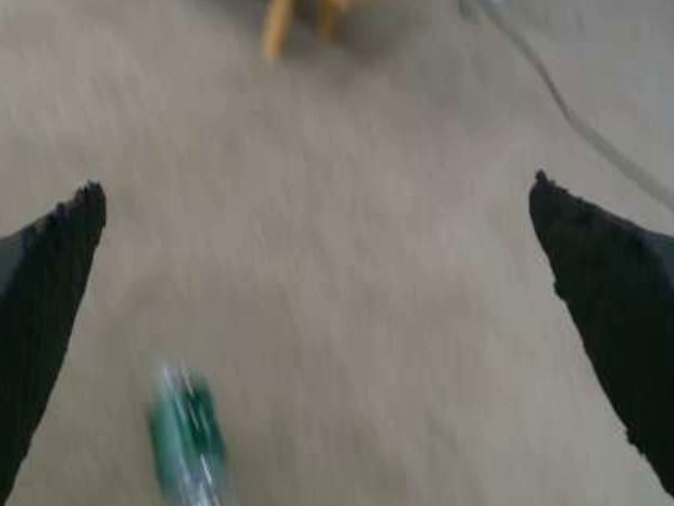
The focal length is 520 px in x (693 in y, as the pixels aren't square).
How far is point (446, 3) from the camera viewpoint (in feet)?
4.314

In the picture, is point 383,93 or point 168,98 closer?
point 168,98

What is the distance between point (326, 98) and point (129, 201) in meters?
0.393

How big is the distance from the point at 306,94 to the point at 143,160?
12.46 inches

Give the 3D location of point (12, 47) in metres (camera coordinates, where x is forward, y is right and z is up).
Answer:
(0.719, -0.488, 0.231)

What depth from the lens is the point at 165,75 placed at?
794 mm

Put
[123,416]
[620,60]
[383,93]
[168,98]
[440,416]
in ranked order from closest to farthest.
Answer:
[123,416]
[440,416]
[168,98]
[383,93]
[620,60]

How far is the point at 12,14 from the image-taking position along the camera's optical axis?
2.524ft

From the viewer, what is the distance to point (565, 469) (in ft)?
1.949

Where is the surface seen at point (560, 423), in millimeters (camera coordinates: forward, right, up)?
(630, 249, -143)

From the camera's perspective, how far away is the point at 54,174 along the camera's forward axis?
605mm

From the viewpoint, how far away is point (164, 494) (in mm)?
441

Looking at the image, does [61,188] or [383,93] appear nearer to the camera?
[61,188]

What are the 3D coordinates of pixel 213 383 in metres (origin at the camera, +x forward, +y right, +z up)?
(0.516, -0.124, -0.097)

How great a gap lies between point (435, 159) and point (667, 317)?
80.2 cm

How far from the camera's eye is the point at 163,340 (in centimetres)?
52.5

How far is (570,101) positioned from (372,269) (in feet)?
2.338

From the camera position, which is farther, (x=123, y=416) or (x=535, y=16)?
(x=535, y=16)

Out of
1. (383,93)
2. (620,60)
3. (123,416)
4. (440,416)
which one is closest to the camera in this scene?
(123,416)

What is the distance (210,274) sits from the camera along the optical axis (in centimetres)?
59.4

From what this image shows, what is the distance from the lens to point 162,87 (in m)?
0.773

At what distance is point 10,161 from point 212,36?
1.364 feet

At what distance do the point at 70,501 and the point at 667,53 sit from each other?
1694 mm
